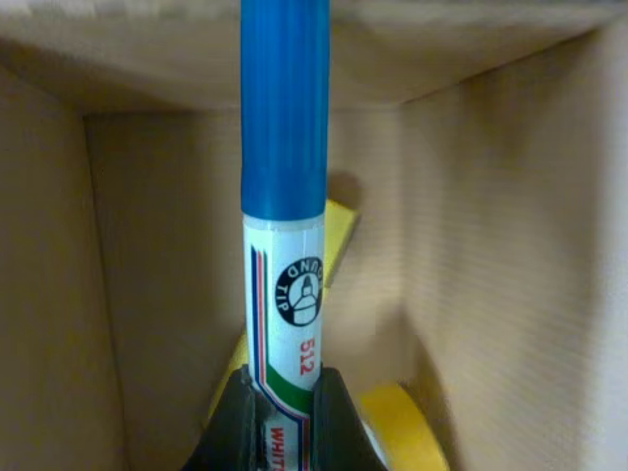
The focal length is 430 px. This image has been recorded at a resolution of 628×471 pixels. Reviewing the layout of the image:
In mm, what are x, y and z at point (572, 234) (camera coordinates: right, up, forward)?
(68, 0, 116)

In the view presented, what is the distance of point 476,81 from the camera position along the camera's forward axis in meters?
0.14

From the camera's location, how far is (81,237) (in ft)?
0.47

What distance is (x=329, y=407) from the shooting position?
0.07m

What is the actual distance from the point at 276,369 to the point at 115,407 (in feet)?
0.41

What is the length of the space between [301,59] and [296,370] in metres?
0.05

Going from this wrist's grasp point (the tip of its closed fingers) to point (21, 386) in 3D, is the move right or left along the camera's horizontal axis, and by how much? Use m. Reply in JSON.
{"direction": "left", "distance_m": 0.059}

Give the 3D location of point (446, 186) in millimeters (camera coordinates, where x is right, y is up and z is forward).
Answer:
(50, 19, 164)

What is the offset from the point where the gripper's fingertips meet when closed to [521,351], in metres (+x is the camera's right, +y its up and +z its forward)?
(0.070, -0.001, 0.041)

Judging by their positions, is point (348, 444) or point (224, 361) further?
point (224, 361)

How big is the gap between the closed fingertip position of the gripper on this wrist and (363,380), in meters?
0.12

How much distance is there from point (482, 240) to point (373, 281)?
63mm

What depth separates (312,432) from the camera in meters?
0.08

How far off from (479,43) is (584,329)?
8.0 centimetres

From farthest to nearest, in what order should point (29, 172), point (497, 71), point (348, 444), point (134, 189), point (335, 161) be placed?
1. point (335, 161)
2. point (134, 189)
3. point (497, 71)
4. point (29, 172)
5. point (348, 444)

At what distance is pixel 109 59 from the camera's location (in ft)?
0.33

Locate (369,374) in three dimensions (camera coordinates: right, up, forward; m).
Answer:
(0.026, -0.067, 0.205)

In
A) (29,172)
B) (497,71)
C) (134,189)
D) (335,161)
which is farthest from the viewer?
(335,161)

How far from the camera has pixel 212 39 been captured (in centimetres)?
9.3

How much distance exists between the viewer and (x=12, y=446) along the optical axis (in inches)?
3.32

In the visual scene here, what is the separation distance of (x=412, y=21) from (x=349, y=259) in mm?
114

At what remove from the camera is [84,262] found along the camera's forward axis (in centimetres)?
14.6

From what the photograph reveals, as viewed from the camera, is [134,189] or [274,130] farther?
[134,189]

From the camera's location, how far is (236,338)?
0.18 m

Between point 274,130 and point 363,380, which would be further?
point 363,380

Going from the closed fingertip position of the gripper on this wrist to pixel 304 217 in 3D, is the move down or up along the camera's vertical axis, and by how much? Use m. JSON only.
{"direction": "up", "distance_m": 0.037}

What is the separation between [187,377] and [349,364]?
7.5 centimetres
